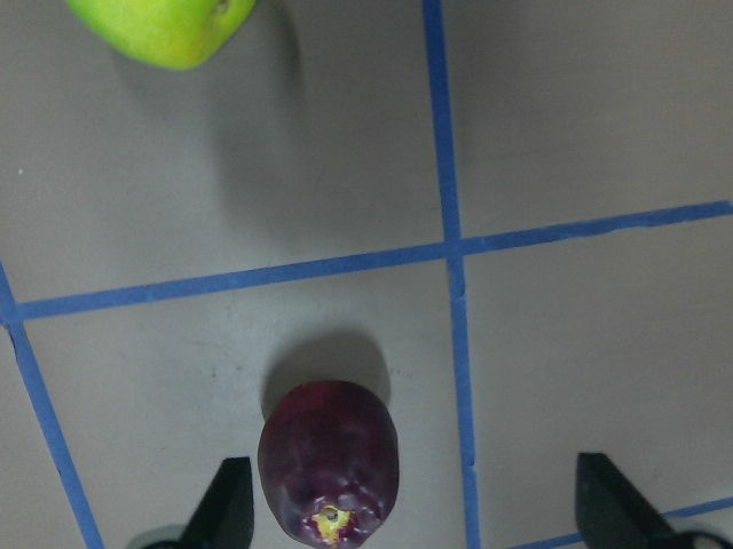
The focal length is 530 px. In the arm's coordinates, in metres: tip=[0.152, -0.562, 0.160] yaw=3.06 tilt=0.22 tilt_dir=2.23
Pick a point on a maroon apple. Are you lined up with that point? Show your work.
Maroon apple: pixel (326, 454)
Where the gripper would land: (354, 308)
Gap right in the image ≈ -0.022 m
Gap up in the image ≈ -0.053 m
Image right, in the arm's axes = (cos(yaw), sin(yaw)) = (cos(3.06), sin(3.06)) = (-0.997, 0.082)
Image up, in the arm's axes = (-sin(yaw), cos(yaw)) = (-0.082, -0.997)
Move = gap right · image right + gap up · image up = -0.022 · (-0.997, 0.082) + (-0.053) · (-0.082, -0.997) = (0.026, 0.051) m
New position = tip + move = (0.152, -0.562) + (0.026, 0.051) = (0.178, -0.511) m
Distance to move = √(0.026² + 0.051²) = 0.057 m
Lined up (within 0.02 m)? 0.057 ≥ 0.02, so no
